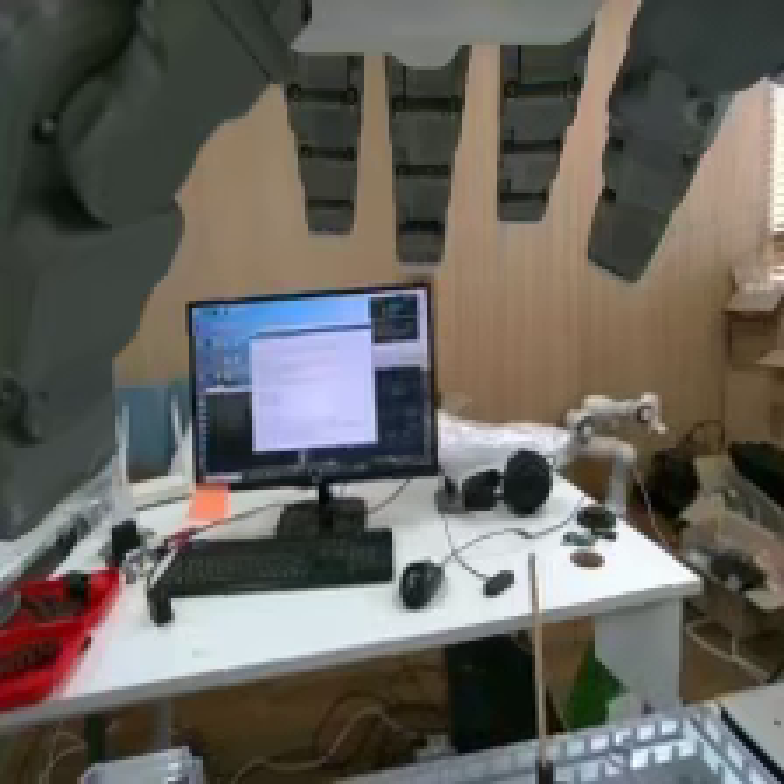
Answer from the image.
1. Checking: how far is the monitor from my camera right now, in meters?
1.070
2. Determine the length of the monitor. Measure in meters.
0.526
